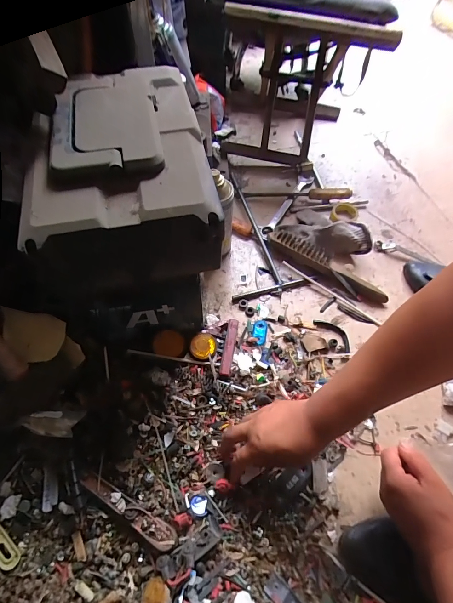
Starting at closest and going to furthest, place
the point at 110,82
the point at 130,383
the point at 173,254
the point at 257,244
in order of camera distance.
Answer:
the point at 173,254 → the point at 110,82 → the point at 130,383 → the point at 257,244

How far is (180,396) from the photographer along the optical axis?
490mm

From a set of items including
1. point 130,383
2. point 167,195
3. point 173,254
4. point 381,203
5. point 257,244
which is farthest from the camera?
point 381,203

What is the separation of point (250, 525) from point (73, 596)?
0.745 ft

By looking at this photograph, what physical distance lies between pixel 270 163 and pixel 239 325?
1.517ft

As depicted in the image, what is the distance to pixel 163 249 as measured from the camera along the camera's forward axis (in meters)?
0.358

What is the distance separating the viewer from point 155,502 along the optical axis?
39.9 centimetres

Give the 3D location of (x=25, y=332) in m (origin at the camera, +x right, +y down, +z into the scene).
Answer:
(-0.289, 0.044, 0.443)

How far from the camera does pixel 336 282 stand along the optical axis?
60.2cm

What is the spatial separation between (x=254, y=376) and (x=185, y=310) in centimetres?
15.7

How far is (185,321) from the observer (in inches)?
20.37

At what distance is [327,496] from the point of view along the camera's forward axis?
43.1 cm

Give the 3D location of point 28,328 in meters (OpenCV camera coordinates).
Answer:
(-0.285, 0.040, 0.445)

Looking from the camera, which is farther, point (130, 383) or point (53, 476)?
point (130, 383)

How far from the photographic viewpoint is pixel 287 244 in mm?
622

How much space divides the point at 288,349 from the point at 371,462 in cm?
20.4

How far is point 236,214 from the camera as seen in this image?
0.687 meters

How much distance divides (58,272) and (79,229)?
0.262 ft

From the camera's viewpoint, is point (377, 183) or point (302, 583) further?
point (377, 183)

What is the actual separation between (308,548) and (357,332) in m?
0.338

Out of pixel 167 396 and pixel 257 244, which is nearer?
pixel 167 396

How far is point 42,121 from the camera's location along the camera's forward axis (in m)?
0.378

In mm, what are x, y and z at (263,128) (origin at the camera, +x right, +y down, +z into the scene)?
(100, -464, 849)
